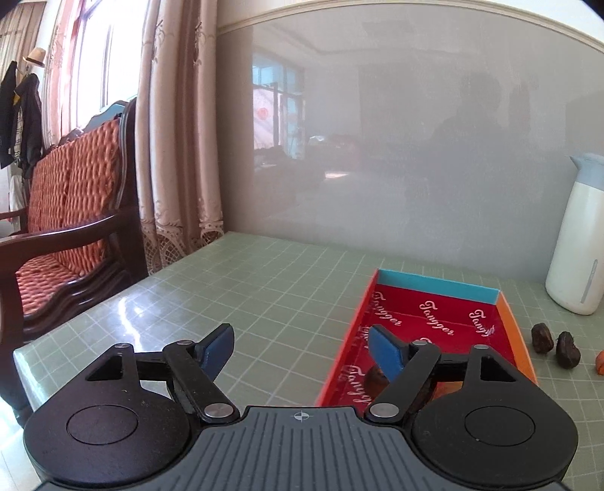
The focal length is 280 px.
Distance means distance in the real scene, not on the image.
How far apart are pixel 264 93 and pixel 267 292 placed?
44.8 centimetres

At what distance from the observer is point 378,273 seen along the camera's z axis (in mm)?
339

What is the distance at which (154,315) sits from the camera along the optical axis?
0.330 metres

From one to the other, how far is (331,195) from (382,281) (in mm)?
282

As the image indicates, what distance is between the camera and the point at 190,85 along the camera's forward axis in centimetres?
52.8

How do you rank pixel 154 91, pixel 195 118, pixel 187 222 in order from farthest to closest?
pixel 187 222 → pixel 195 118 → pixel 154 91

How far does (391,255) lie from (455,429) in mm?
530

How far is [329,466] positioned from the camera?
4.3cm

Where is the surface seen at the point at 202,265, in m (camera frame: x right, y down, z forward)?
(-0.175, 0.007, 0.475)

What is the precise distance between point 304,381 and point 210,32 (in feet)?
2.321

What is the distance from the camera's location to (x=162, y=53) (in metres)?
0.443

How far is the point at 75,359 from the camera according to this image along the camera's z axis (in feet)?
0.759

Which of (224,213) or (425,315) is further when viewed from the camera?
(224,213)

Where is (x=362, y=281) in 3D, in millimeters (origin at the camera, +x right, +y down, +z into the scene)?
(94, 31, 432)

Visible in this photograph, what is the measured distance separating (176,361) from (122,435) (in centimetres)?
3.9

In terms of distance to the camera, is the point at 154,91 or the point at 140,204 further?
the point at 140,204

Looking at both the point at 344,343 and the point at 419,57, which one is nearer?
the point at 344,343

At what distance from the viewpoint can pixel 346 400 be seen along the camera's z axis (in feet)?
0.732

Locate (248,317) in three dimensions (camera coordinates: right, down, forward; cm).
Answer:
(-6.5, 7.0, 33.8)

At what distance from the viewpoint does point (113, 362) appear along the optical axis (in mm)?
77

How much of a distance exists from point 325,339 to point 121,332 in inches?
9.81

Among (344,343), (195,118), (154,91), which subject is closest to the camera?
(344,343)

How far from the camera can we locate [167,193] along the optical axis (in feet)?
1.875
